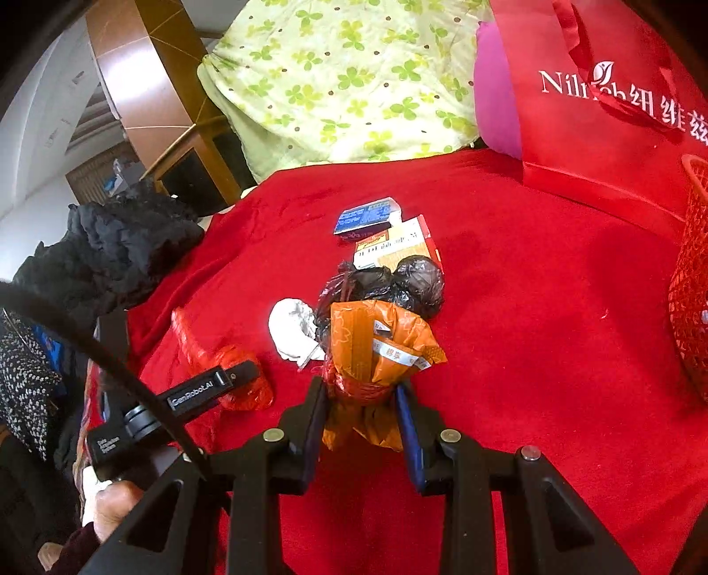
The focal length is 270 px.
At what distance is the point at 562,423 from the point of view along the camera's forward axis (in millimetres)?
136

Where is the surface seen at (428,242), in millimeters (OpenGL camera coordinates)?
(66, 65, -244)

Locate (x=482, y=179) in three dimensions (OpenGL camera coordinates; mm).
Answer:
(224, 239, -412)

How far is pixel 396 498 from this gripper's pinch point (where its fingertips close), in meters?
0.096

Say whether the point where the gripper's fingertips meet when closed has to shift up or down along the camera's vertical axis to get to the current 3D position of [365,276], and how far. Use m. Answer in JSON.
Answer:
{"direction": "up", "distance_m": 0.066}

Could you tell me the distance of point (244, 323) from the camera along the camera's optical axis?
0.373m

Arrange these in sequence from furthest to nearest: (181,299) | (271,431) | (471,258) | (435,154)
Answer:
(435,154) → (181,299) → (471,258) → (271,431)

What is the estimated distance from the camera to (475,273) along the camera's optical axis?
262mm

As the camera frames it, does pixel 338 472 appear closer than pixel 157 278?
Yes

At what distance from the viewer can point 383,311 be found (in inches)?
4.40

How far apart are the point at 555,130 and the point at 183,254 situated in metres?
0.897

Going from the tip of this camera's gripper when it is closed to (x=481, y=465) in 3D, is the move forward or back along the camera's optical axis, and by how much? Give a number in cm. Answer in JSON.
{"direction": "back", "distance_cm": 6.8}

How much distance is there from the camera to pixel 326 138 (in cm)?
77.0

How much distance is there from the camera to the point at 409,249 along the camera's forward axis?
251mm

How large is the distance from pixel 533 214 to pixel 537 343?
211 mm

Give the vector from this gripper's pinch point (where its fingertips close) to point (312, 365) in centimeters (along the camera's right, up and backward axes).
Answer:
(-4.6, -1.6, -13.3)

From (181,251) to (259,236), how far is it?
269mm

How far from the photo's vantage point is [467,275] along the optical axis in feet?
0.866

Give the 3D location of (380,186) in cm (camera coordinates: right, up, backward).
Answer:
(4.9, 27.6, -55.3)

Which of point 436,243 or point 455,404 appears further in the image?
point 436,243

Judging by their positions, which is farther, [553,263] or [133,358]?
[133,358]

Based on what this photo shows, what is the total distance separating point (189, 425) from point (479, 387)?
1.072 feet

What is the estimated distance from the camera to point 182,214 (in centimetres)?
80.0

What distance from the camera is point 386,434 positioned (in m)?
0.113

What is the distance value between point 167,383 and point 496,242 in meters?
0.521

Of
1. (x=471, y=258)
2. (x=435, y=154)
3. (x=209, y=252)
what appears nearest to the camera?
(x=471, y=258)

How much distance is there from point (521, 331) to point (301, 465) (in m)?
0.201
